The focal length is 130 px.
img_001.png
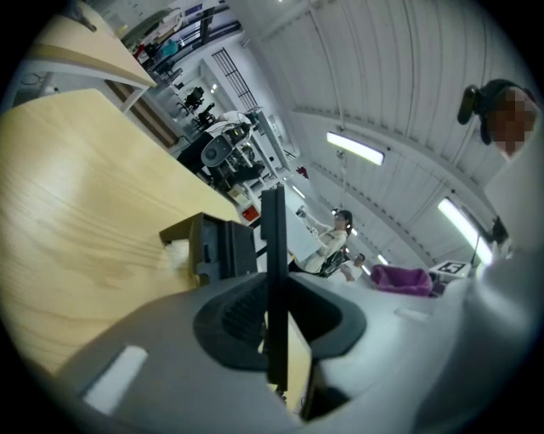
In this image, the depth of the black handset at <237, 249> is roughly 0.5 ft.
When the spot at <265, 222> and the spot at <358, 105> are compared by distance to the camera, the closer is the spot at <265, 222>.
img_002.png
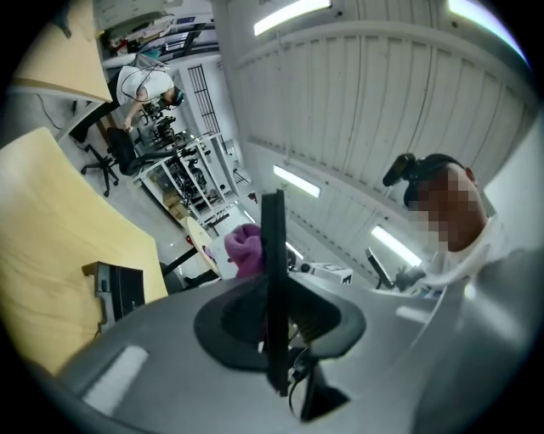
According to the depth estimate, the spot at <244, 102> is 8.0 ft from the camera.
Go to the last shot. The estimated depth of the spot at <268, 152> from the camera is 8.7 ft.
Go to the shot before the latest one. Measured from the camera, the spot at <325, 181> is 13.4 ft away.
